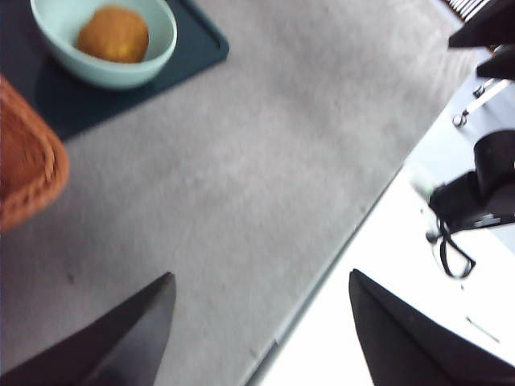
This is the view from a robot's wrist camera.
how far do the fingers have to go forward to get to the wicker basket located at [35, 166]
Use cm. 13.6 cm
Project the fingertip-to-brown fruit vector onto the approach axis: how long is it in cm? 25.5 cm
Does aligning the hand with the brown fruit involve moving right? no
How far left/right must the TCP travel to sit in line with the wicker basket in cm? left by 15.7 cm
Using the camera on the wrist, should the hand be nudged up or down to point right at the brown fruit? up
